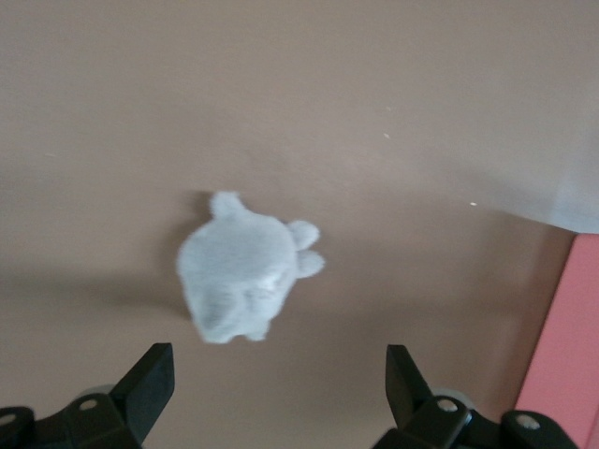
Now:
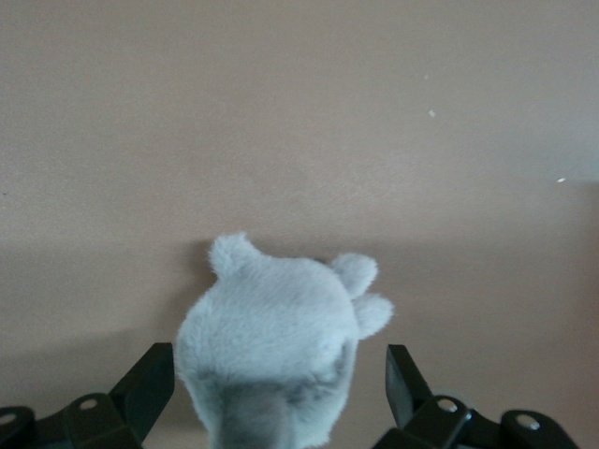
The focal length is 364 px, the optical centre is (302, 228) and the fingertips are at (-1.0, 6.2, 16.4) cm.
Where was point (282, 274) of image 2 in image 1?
[254, 223]
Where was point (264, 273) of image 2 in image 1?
[243, 220]
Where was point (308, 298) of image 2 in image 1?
[267, 240]
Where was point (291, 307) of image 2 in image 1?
[256, 243]
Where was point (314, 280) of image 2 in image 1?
[274, 230]
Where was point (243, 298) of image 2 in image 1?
[229, 232]
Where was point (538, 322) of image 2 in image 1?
[432, 298]
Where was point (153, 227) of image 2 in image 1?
[175, 176]
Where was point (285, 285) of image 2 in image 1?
[255, 229]
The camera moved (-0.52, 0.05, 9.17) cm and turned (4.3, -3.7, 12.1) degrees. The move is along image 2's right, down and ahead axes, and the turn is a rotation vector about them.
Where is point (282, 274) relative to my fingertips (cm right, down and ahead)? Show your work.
Same point in image 1: (254, 223)
Lens distortion: small, but there's too little parallax to triangulate reliably
Depth ≈ 16.2 cm
Right of the camera = (x − centre x) × depth / focal length = (282 − 302) × 16.2 / 364 = -0.9 cm
Down from the camera = (y − centre y) × depth / focal length = (274 − 228) × 16.2 / 364 = 2.0 cm
From the fingertips = (right, down, depth) − fingertips = (-0.9, 2.0, 16.2) − (-1.0, 6.2, 16.4) = (0.1, -4.2, -0.2) cm
Between the fingers? no
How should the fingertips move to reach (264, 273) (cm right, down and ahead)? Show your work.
Same point in image 1: (243, 220)
Lens distortion: small
With the camera's turn undone = (243, 220) rotated by (-4.3, 3.7, -12.1) degrees = (269, 257)
Disparity in y = 257 − 273 = -16 px
Pixels from centre = 257 − 228 = 29 px
Depth = (focal length × move down − pixels from centre × move ahead) / disparity = (364 × 0.05 − 29 × 9.17) / (-16) = (18.2 − 265.93) / (-16) = -247.73 / (-16) = 15.5 cm
Right of the camera = (x − centre x) × depth / focal length = (264 − 302) × 15.5 / 364 = -1.6 cm
Down from the camera = (y − centre y) × depth / focal length = (273 − 228) × 15.5 / 364 = 1.9 cm
From the fingertips = (right, down, depth) − fingertips = (-1.6, 1.9, 15.5) − (-1.0, 6.2, 16.4) = (-0.6, -4.3, -0.9) cm
Between the fingers? no
